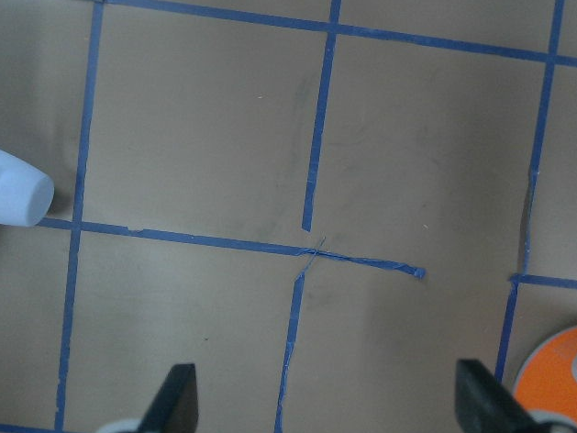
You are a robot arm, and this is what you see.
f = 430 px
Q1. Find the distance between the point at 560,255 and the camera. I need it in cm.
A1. 47.1 centimeters.

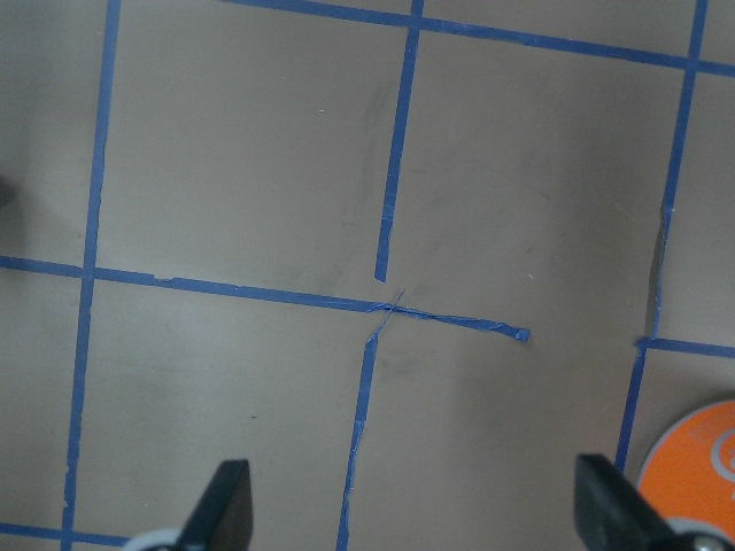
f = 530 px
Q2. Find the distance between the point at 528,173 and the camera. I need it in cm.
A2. 45.5 centimeters.

